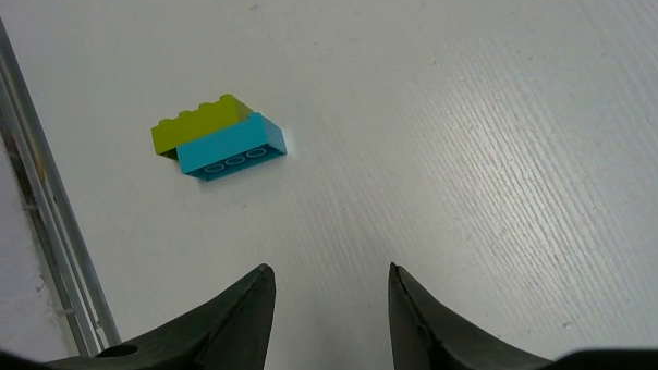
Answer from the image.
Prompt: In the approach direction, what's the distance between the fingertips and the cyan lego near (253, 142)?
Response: 128 millimetres.

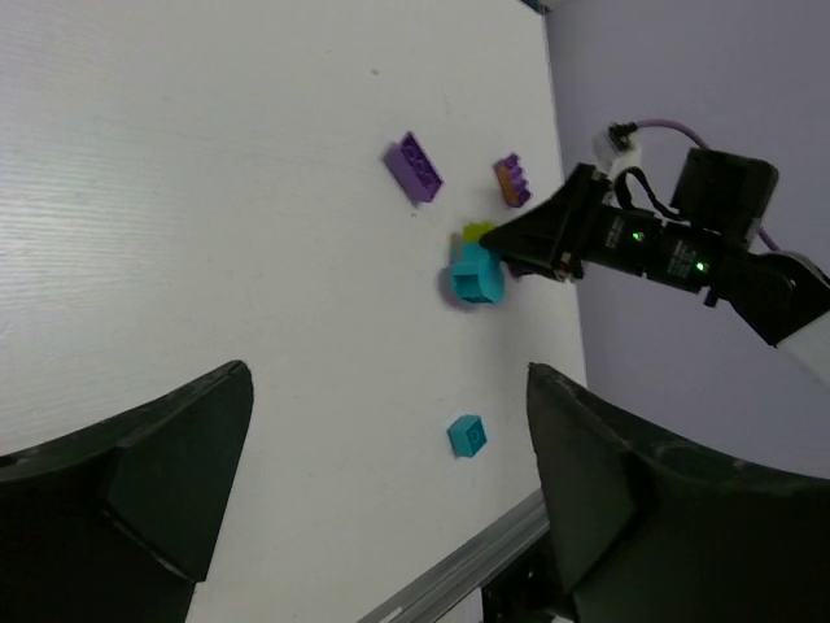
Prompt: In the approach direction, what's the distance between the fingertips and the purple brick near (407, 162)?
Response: 332 millimetres.

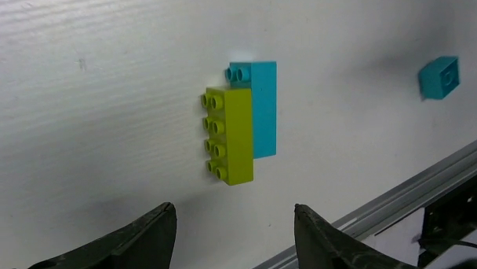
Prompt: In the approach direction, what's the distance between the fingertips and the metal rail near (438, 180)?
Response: 170 millimetres.

